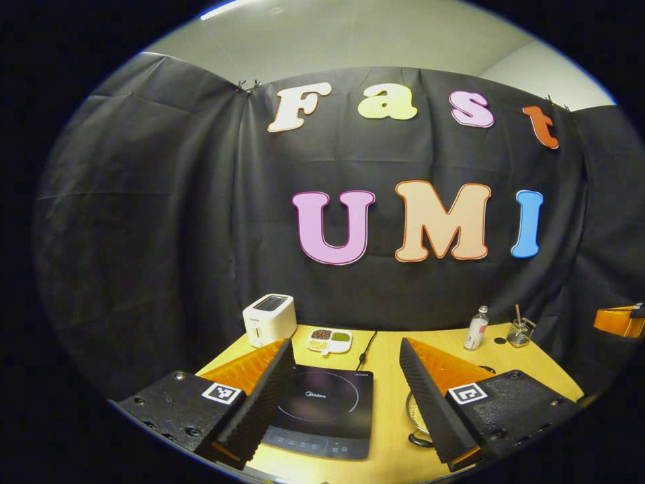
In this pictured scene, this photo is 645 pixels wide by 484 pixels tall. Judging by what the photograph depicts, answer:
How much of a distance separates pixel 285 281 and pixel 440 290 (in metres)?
0.59

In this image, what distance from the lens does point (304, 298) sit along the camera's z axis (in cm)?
82.3

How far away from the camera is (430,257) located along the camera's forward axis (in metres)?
0.64

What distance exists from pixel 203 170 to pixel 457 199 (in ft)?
3.17

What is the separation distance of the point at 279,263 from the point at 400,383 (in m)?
0.65

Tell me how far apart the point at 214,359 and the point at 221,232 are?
0.59 metres

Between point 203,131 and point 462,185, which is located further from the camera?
point 203,131

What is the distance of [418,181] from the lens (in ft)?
2.00

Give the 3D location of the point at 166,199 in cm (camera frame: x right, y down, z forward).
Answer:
(-58.6, -17.6, 63.1)

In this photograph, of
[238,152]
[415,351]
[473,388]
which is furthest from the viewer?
[238,152]

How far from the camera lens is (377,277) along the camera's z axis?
718 mm

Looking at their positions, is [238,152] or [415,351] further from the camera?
[238,152]

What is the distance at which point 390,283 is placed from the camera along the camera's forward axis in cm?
70.6

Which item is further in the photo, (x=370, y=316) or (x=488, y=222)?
(x=370, y=316)

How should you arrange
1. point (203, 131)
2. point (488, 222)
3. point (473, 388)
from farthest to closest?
point (203, 131) → point (488, 222) → point (473, 388)

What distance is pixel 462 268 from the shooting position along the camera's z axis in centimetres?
61.4

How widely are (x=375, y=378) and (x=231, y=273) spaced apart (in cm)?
76.1

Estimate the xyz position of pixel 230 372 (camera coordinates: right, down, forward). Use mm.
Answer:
(-55, 82, 92)

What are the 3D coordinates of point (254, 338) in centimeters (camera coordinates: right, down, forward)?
(-22.6, 34.8, 60.5)

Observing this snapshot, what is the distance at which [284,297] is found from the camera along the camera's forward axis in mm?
789

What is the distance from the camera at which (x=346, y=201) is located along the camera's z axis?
71.4cm

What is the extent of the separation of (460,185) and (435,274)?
1.167ft

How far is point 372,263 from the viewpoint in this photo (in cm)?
71.6
